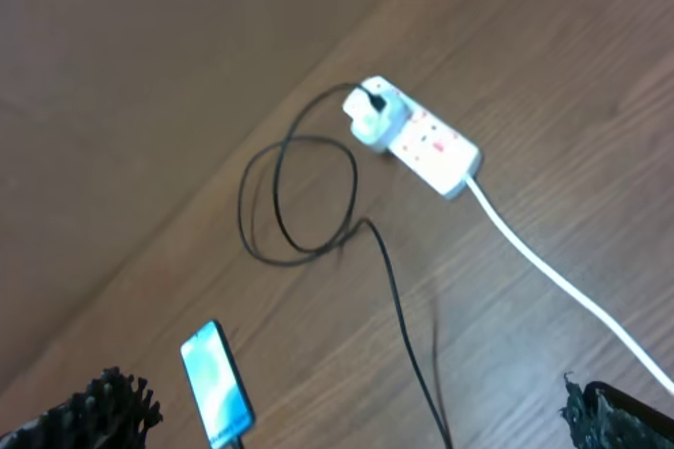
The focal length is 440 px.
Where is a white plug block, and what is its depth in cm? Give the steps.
Pixel: (434, 149)
Endpoints: (396, 156), (428, 111)
Size in pixels = √((428 - 396)² + (156 - 111)²) = 55 px
Actual size ≈ 6.7 cm
Depth = focal length · actual size / size in pixels = 440 · 6.7 / 55 = 53.6 cm
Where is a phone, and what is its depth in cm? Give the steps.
Pixel: (227, 414)
Endpoints: (198, 330), (234, 438)
Size in pixels = √((234 - 198)² + (438 - 330)²) = 114 px
Actual size ≈ 15.6 cm
Depth = focal length · actual size / size in pixels = 440 · 15.6 / 114 = 60.2 cm
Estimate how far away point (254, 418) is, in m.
0.547
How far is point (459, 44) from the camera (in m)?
0.561
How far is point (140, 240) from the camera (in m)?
0.734
